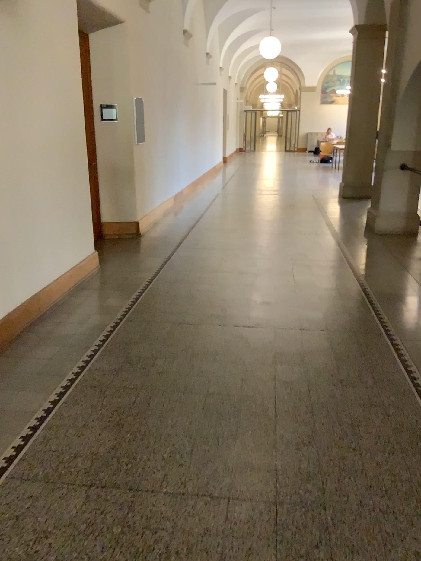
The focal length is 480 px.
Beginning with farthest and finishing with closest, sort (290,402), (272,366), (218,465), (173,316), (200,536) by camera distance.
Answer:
1. (173,316)
2. (272,366)
3. (290,402)
4. (218,465)
5. (200,536)

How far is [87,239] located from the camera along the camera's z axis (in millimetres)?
4912

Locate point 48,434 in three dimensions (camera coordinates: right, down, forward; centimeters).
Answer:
(-82, 78, 247)

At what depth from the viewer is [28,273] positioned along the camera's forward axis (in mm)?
3665

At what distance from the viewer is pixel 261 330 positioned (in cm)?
370

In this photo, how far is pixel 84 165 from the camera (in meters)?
4.82

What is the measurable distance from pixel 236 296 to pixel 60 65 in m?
2.51

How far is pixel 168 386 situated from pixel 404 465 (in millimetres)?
1345

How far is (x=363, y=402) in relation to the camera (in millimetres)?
2746

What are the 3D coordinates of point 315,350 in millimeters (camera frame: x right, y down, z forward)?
(731, 487, 3370)

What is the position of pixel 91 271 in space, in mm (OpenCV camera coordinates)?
(-1214, -93, 4949)

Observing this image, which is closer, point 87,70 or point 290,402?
point 290,402

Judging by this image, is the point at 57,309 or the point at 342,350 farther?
the point at 57,309

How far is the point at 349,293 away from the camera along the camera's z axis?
4369mm

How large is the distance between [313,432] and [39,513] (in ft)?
4.38

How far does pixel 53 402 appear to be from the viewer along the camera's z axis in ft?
9.00

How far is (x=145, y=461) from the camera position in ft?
7.48

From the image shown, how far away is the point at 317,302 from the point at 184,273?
1452 millimetres

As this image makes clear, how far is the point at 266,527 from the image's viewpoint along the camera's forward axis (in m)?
1.91

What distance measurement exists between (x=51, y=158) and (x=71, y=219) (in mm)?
661

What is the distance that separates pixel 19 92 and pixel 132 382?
2188 millimetres

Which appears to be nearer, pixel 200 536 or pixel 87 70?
pixel 200 536

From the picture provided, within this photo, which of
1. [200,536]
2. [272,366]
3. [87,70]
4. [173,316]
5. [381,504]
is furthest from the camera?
[87,70]
